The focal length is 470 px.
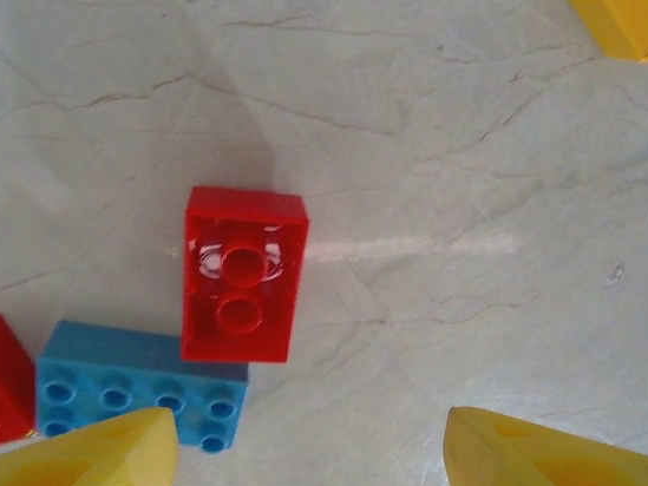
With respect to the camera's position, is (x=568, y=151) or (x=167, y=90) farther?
(x=568, y=151)

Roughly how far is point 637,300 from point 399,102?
0.418 feet

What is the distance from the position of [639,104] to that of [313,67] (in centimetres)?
10.2

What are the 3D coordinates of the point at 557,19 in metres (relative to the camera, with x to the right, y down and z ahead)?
(0.064, -0.062, 0.131)

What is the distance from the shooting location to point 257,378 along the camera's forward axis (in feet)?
0.560

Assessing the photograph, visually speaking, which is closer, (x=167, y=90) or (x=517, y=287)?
(x=167, y=90)

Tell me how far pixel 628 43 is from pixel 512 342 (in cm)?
10.8

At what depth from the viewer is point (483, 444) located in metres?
0.075

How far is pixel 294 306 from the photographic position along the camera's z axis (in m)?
0.131

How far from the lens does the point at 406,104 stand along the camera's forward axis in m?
0.135

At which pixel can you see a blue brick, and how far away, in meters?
(138, 389), 0.140 meters

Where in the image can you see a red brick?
(241, 274)

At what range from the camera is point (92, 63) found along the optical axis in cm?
11.7

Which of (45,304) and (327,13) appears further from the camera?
(45,304)

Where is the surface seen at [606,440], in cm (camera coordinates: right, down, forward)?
(13.3, 9.4, 21.9)

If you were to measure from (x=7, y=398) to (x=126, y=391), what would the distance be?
0.124ft

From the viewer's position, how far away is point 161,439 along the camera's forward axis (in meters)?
0.082

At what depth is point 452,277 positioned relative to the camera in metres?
0.164

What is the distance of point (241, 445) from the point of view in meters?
0.185
